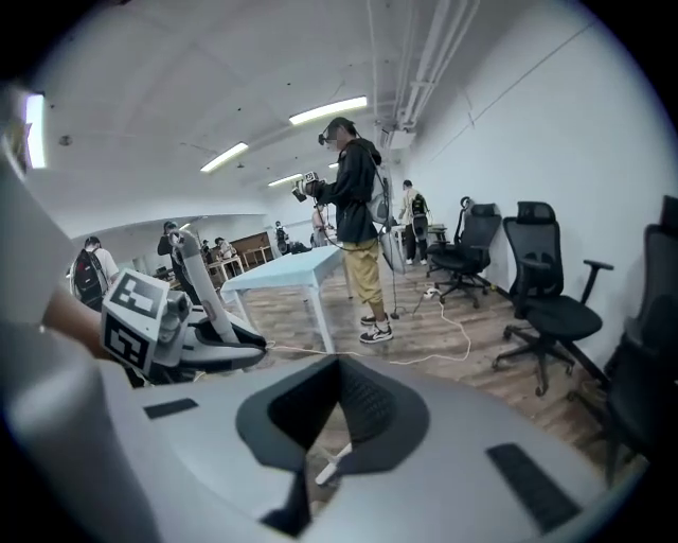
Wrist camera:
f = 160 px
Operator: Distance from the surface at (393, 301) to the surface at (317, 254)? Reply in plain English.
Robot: Between the surface at (317, 254) and the surface at (393, 301), the distance is 109 centimeters.
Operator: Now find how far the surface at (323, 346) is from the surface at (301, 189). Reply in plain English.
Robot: The surface at (301, 189) and the surface at (323, 346) are 129 centimeters apart.
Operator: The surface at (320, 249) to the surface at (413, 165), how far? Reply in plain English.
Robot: The surface at (320, 249) and the surface at (413, 165) are 389 centimeters apart.
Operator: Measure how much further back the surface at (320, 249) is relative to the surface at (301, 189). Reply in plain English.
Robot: The distance from the camera to the surface at (320, 249) minus the distance to the surface at (301, 189) comes out to 81 centimeters.
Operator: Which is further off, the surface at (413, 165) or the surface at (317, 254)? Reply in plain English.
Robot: Comparing how far the surface at (413, 165) and the surface at (317, 254) are from the camera, the farther is the surface at (413, 165).
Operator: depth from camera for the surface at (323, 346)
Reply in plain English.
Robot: The distance from the camera to the surface at (323, 346) is 137 centimeters.
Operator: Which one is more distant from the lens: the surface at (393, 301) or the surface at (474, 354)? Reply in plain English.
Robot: Checking the surface at (393, 301) against the surface at (474, 354), the farther from the camera turns out to be the surface at (393, 301).
